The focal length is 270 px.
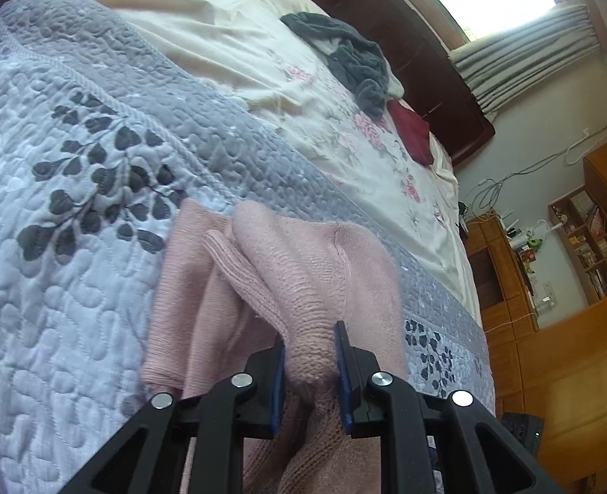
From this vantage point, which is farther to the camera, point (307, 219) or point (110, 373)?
point (307, 219)

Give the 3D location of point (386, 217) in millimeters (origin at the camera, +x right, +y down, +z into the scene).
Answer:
(178, -64, 549)

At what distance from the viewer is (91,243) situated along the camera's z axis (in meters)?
0.15

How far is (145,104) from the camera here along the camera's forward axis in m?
0.22

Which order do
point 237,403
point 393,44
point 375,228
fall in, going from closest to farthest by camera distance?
point 237,403 → point 375,228 → point 393,44

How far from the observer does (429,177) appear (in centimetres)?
114.2

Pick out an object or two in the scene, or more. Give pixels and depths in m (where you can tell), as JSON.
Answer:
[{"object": "wooden headboard", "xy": [432, 66], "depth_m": 1.200}, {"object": "grey quilted bedspread", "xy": [51, 226]}, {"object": "dark grey garment", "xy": [349, 57], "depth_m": 0.804}, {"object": "floral cream sheet", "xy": [267, 74], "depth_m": 0.466}, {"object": "small pink knit garment", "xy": [285, 278]}, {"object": "dark red cloth", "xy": [414, 135], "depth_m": 1.096}]

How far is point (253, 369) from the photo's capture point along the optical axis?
8.3cm

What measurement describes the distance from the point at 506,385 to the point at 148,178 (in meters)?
2.02

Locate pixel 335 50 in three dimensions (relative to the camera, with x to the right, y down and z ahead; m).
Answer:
(0.115, -0.755, 0.809)

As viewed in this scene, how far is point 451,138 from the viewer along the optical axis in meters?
1.50

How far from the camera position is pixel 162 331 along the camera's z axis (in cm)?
15.5

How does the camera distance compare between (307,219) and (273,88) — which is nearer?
(307,219)

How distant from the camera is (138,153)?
0.20 m

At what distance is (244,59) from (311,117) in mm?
201

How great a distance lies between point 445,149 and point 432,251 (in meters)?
1.25

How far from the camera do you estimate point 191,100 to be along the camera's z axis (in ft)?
0.90

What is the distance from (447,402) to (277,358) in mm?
60
